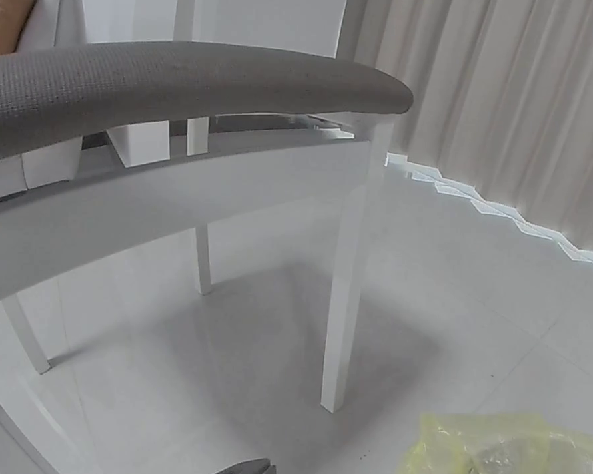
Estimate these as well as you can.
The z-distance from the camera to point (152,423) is 46.1 cm.
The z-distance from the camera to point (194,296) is 71.7 cm.
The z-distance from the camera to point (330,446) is 42.8 cm.
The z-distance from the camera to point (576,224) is 102.8 cm.
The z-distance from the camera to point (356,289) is 37.8 cm.
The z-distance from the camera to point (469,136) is 138.8 cm.
